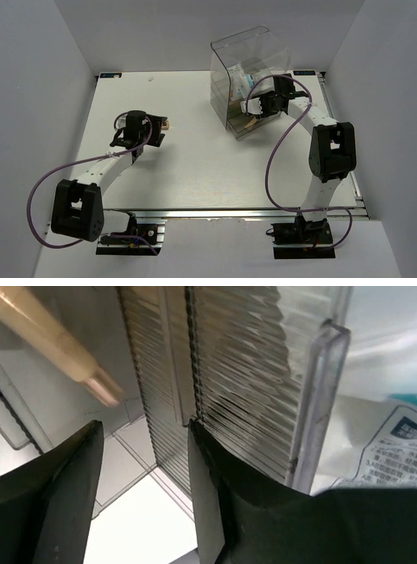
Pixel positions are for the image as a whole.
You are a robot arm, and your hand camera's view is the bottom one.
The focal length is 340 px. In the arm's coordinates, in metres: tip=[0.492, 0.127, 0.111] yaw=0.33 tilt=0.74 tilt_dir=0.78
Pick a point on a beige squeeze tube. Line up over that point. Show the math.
Beige squeeze tube: at (13, 308)
Going straight down, the gripper lands at: (78, 371)
Error right in the picture ≈ -0.026 m
Error up in the picture ≈ 0.042 m
Picture right, in the arm's axes = (cos(yaw), sin(yaw)) = (cos(0.33), sin(0.33)) = (0.946, 0.324)
Picture up, in the arm's axes = (-sin(yaw), cos(yaw)) = (-0.324, 0.946)
Move = error right · picture right + error up · picture up = -0.026 · (0.946, 0.324) + 0.042 · (-0.324, 0.946) = (-0.038, 0.031) m
Target = tip + move = (0.492, 0.127) + (-0.038, 0.031) = (0.454, 0.158) m
Length of the move = √((-0.038)² + 0.031²) = 0.049 m
Lined up before the move (within 0.02 m)? 0.049 ≥ 0.02, so no
